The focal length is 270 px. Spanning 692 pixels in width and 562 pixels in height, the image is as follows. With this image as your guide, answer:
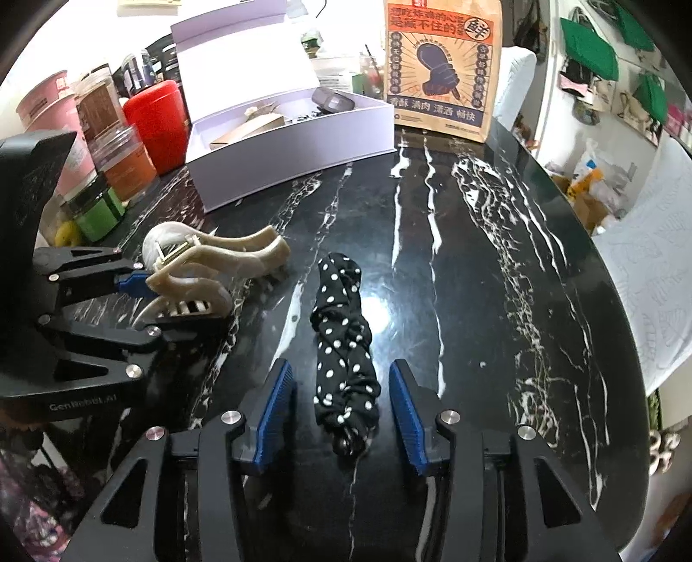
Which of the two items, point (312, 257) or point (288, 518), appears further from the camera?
point (312, 257)

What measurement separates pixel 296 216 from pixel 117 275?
146mm

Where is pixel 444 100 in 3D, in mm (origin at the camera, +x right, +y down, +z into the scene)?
(139, -263, 267)

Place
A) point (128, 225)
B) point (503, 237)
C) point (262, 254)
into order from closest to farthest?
point (262, 254)
point (503, 237)
point (128, 225)

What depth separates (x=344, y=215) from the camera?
0.205 metres

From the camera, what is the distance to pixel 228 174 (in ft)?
0.709

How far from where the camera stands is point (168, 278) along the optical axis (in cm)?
11.2

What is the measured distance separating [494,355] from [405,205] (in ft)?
0.456

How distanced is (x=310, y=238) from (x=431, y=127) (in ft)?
0.893

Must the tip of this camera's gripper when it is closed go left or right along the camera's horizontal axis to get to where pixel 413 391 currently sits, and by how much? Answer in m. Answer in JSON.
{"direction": "right", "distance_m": 0.026}

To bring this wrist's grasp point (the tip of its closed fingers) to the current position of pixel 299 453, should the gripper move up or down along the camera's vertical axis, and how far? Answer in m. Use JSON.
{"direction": "down", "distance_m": 0.037}

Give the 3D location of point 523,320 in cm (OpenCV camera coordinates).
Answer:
(11.3, 1.6, 13.6)

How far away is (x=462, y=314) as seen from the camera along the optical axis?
0.471 feet

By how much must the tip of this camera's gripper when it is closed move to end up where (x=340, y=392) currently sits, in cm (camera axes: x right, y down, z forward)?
(-0.2, 0.2, -2.8)

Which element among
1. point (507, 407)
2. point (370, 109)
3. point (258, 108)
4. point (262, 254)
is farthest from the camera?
point (258, 108)

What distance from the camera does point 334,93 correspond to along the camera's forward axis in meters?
0.271

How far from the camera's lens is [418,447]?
0.222 ft

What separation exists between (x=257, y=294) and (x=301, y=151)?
15.6 cm

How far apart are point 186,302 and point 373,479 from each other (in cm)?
13.1

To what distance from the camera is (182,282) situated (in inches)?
4.68

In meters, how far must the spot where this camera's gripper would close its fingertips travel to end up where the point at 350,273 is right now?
0.048

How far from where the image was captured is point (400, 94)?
11.30 inches

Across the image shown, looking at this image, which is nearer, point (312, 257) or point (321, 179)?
point (312, 257)

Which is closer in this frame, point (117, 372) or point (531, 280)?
point (117, 372)

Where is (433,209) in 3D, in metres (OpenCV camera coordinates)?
(0.076, -0.070, 0.202)

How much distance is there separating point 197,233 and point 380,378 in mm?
128

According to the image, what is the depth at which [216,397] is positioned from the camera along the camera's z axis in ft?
0.414
